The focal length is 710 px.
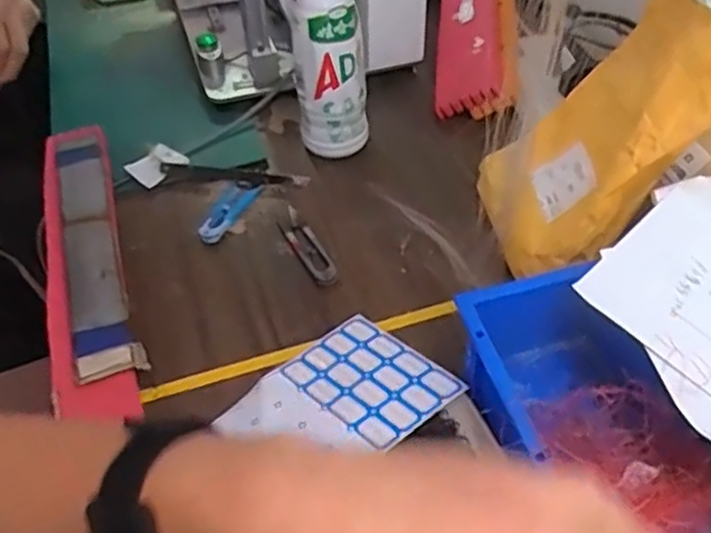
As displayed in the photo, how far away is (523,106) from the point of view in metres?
0.781

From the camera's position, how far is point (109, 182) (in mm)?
686

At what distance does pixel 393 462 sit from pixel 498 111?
558mm

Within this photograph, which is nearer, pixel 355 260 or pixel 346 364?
pixel 346 364

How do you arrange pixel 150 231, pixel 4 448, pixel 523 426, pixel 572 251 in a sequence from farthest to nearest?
pixel 150 231 > pixel 572 251 > pixel 523 426 > pixel 4 448

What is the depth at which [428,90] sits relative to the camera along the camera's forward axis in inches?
32.47

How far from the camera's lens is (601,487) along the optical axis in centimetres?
30.9

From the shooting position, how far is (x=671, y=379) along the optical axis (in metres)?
0.417

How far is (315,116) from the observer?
0.689 meters

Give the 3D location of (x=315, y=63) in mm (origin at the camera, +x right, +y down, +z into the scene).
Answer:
(-36, -185, 645)

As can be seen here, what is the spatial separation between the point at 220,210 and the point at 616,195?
1.151 feet

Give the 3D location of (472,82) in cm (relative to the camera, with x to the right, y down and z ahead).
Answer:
(13.0, -20.6, 78.2)

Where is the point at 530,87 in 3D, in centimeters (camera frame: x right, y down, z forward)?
(19.8, -20.2, 79.0)

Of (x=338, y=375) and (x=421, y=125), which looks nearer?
(x=338, y=375)

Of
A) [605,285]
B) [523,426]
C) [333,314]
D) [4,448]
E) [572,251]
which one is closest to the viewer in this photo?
[4,448]

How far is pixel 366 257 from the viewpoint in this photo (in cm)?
63.5

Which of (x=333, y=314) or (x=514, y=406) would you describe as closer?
(x=514, y=406)

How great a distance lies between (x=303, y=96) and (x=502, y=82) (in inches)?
9.40

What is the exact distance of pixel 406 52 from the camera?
781 millimetres

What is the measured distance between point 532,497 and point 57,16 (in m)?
0.981

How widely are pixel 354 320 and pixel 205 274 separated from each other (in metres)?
0.153

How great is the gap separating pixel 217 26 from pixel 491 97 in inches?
13.78

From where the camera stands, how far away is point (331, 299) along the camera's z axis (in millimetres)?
602
